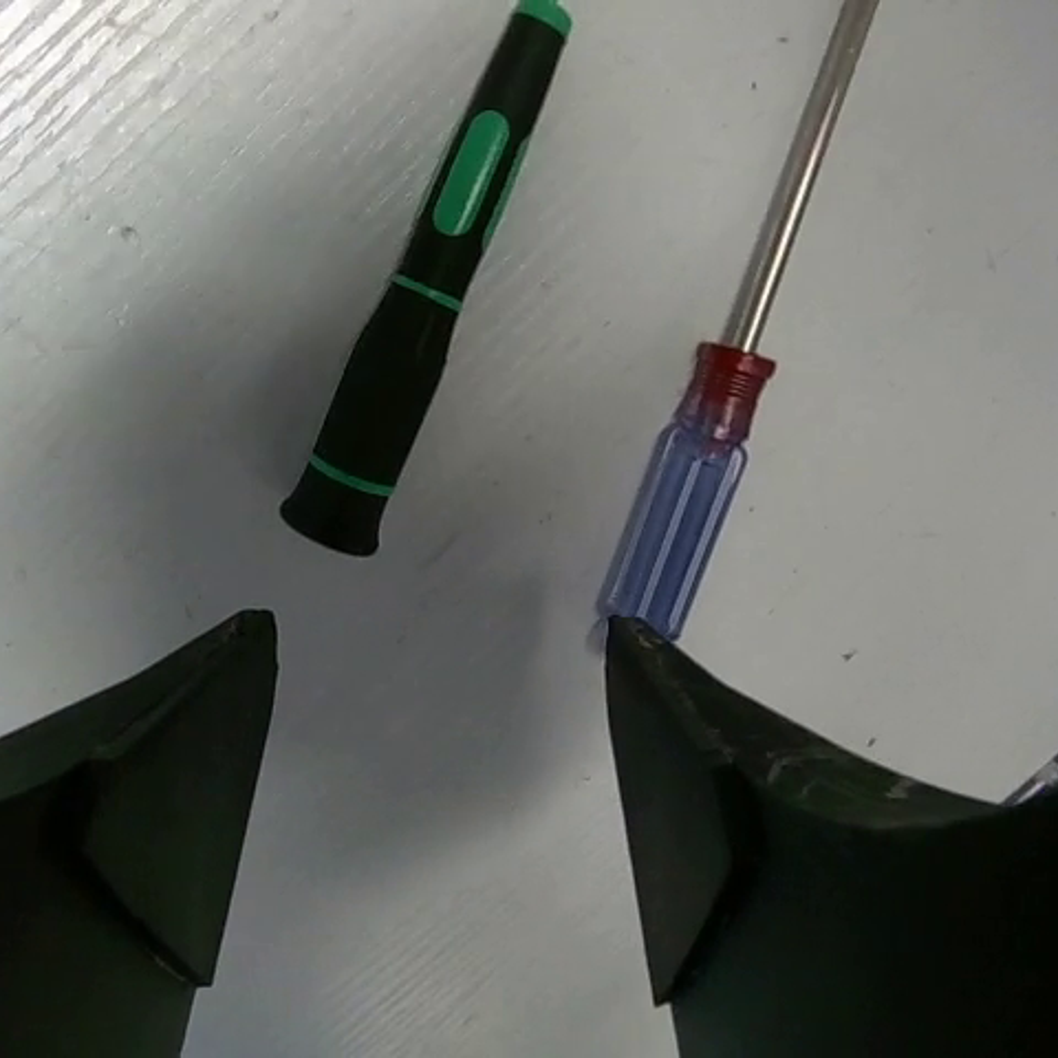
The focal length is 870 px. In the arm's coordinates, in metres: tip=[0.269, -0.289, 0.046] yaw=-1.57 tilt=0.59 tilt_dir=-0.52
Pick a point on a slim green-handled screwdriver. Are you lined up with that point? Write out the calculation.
Slim green-handled screwdriver: pixel (393, 369)
Going straight down, the gripper lands at: (394, 565)
Gap right in the image ≈ -0.002 m
Gap up in the image ≈ 0.042 m
Image right, in the arm's axes = (cos(yaw), sin(yaw)) = (cos(-1.57), sin(-1.57)) = (0.001, -1.000)
Image up, in the arm's axes = (-sin(yaw), cos(yaw)) = (1.000, 0.001)
Move = gap right * image right + gap up * image up = -0.002 * (0.001, -1.000) + 0.042 * (1.000, 0.001) = (0.042, 0.002) m
Goal = tip + move = (0.269, -0.289) + (0.042, 0.002) = (0.311, -0.287) m
Length of the move = sqrt(0.042^2 + 0.002^2) = 0.042 m
Lined up (within 0.02 m)? 0.042 >= 0.02, so no
